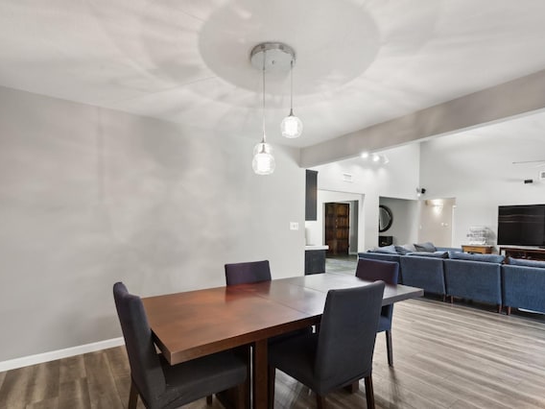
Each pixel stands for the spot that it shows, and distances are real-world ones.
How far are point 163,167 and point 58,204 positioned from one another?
1044 mm

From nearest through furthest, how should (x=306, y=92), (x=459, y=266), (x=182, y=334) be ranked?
(x=182, y=334) → (x=306, y=92) → (x=459, y=266)

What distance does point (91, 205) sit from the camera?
9.78ft

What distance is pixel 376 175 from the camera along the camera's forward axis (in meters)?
8.29

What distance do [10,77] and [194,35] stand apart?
68.7 inches

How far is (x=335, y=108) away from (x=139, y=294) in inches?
112

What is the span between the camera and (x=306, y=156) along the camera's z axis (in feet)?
14.8

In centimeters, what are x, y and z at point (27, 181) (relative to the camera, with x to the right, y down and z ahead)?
(-218, -20, 271)

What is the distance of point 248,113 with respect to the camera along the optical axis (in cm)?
316

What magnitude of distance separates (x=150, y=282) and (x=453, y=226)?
8314 millimetres

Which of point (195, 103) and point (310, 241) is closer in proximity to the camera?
point (195, 103)

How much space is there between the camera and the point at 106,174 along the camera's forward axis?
307cm

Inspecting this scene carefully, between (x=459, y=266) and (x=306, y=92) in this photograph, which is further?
(x=459, y=266)

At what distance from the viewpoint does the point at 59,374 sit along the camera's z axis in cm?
253

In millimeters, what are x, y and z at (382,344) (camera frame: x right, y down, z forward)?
(1153, 1462, 3063)

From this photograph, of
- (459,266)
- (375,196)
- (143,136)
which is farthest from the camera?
(375,196)

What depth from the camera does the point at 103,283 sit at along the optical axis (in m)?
3.02

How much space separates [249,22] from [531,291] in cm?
450

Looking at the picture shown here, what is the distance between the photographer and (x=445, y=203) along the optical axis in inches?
390

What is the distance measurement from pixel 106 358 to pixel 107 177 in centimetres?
175

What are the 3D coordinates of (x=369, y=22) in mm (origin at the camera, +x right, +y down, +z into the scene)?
(545, -1015, 1635)

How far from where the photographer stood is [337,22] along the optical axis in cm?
164

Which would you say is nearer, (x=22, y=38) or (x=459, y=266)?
(x=22, y=38)
